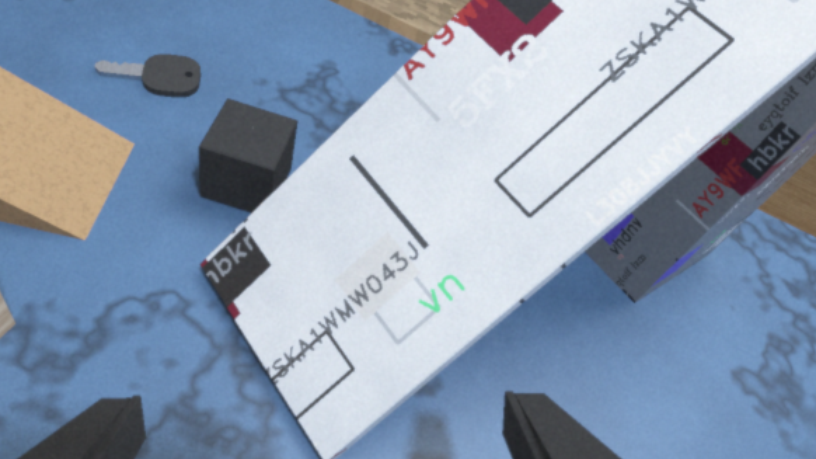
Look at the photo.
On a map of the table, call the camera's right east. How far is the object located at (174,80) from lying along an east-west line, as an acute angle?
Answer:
roughly 5°
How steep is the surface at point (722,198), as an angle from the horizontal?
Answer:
roughly 90°
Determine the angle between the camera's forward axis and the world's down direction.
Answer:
roughly 41°
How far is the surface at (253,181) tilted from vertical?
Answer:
roughly 0°
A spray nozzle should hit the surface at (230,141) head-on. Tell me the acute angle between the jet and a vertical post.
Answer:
roughly 0°
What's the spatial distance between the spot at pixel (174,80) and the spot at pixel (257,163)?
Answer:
roughly 3 inches
